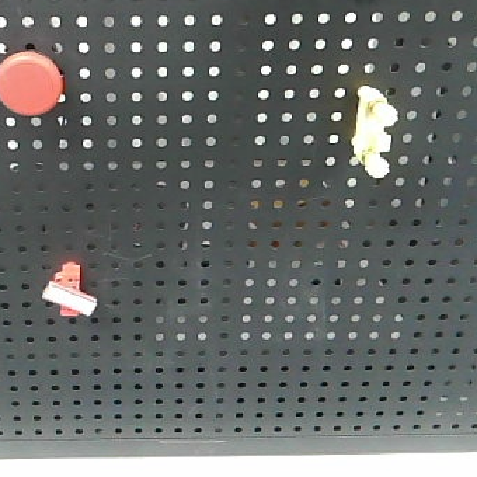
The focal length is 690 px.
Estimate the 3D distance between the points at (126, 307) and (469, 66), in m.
0.278
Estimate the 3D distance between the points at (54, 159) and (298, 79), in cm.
16.1
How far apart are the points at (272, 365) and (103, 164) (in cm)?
21.0
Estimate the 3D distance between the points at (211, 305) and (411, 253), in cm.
14.5
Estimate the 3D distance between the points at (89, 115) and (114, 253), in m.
0.103
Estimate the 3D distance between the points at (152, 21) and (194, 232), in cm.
14.8
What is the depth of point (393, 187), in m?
0.462
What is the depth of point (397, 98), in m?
0.436
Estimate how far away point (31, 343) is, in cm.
50.8
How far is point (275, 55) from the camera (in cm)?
41.6
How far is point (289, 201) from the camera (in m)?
0.460
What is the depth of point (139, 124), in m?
0.436
